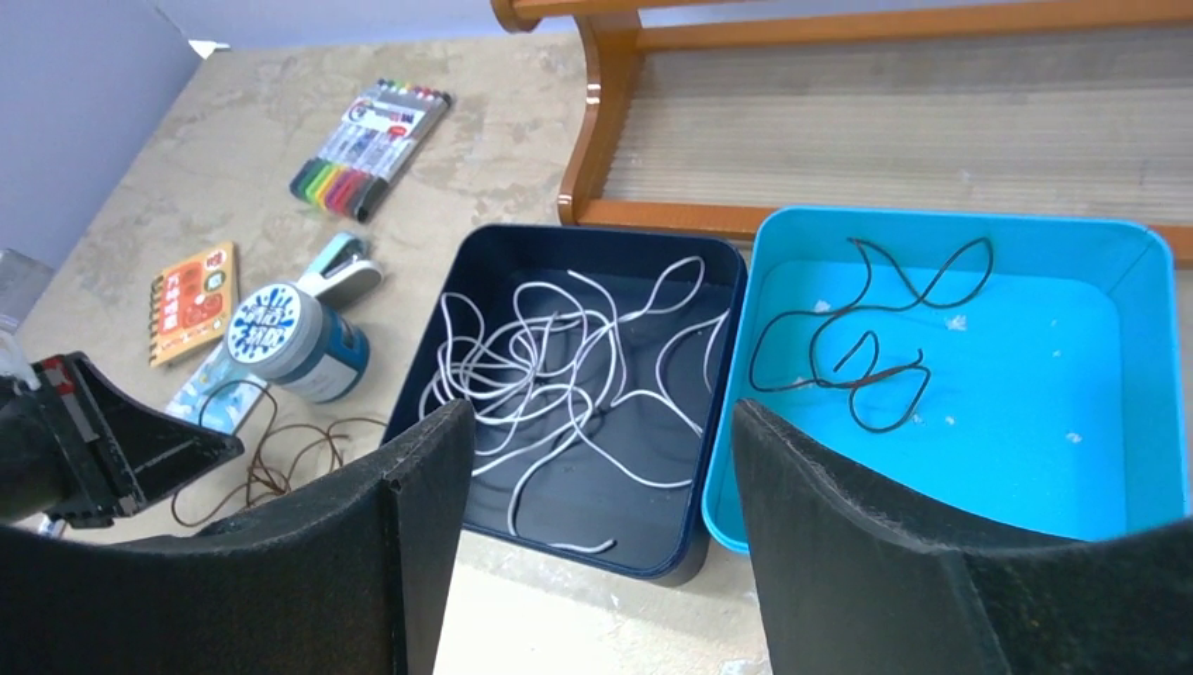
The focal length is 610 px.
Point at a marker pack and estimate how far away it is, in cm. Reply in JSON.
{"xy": [345, 179], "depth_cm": 52.8}
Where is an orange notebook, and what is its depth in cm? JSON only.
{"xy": [192, 294], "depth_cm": 53.0}
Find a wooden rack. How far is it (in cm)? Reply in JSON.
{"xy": [619, 42], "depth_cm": 44.3}
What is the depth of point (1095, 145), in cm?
35.6
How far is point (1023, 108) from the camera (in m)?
0.380
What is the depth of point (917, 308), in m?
0.345
